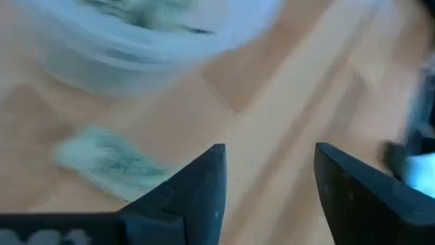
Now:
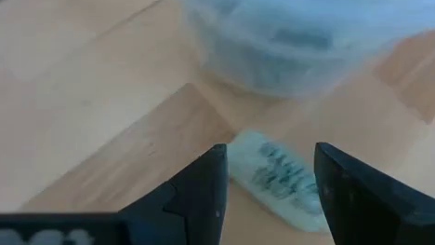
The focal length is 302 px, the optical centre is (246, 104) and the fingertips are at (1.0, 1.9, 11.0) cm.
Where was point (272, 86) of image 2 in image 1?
[109, 86]
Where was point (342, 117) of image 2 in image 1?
[171, 112]
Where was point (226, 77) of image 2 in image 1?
[64, 79]
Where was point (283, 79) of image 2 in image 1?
[119, 81]
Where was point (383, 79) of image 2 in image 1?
[206, 78]
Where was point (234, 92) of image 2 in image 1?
[71, 91]
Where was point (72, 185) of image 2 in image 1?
out of view
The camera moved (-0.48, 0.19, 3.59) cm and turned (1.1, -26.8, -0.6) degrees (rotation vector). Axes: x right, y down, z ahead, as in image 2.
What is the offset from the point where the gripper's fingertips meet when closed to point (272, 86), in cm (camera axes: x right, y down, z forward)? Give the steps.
Match in image 1: (109, 86)
Lens distortion: small, but the shift is too small to rely on once the turn is undone
Depth ≈ 13.6 cm
Right of the camera = (x - centre x) · depth / focal length = (272 - 246) · 13.6 / 302 = 1.2 cm
Down from the camera = (y - centre y) · depth / focal length = (86 - 104) · 13.6 / 302 = -0.8 cm
Offset = (right, down, depth) - fingertips = (1.2, -0.8, 13.6) - (1.0, 1.9, 11.0) = (0.2, -2.7, 2.6) cm
Between the fingers? no
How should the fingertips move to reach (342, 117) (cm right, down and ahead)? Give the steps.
Match in image 1: (171, 112)
Lens distortion: small
With the camera's turn undone = (171, 112) rotated by (-1.1, 26.8, 0.6) degrees = (315, 118)
Shift in x = 315 - 342 = -27 px
Pixels from centre = 315 - 246 = 69 px
Depth = (focal length · move right - pixels from centre · move ahead) / shift = (302 · (-0.48) - 69 · 3.59) / (-27) = (-144.96 - 247.71) / (-27) = -392.67 / (-27) = 14.5 cm
Right of the camera = (x - centre x) · depth / focal length = (342 - 246) · 14.5 / 302 = 4.6 cm
Down from the camera = (y - centre y) · depth / focal length = (117 - 104) · 14.5 / 302 = 0.6 cm
Offset = (right, down, depth) - fingertips = (4.6, 0.6, 14.5) - (1.0, 1.9, 11.0) = (3.6, -1.3, 3.5) cm
Between the fingers? no
